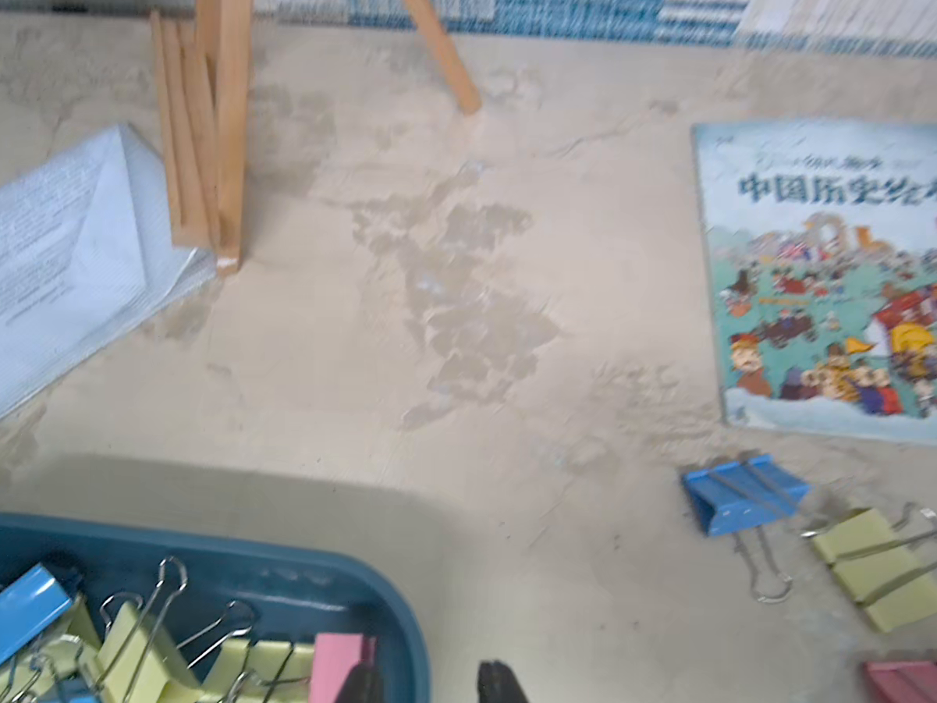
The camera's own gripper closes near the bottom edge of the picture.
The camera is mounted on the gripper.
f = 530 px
Q: how far are the fingertips from the wooden easel seen at (221, 97), in centimetres? Just the number.
29.8

